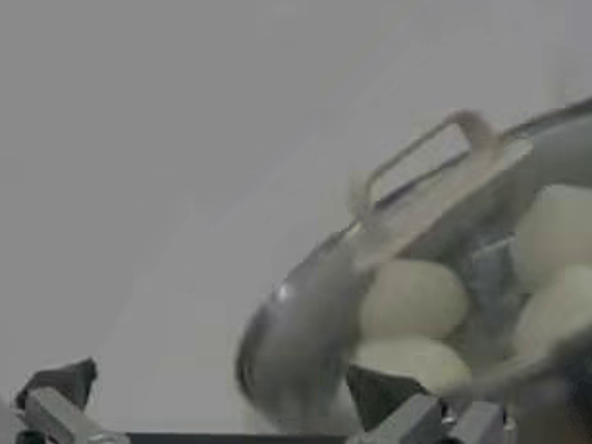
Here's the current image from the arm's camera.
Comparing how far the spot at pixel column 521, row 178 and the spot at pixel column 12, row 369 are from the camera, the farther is the spot at pixel column 12, row 369.
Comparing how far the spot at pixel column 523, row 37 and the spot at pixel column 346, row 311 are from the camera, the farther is the spot at pixel column 523, row 37.
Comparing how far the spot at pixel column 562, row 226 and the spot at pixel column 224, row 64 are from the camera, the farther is the spot at pixel column 224, row 64.
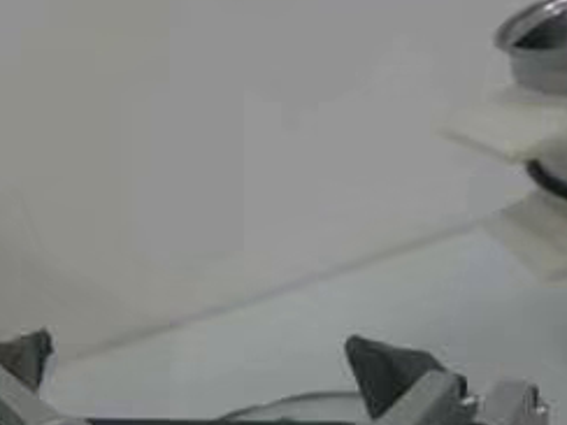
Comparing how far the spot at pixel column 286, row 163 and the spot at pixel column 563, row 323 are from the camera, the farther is the spot at pixel column 286, row 163.
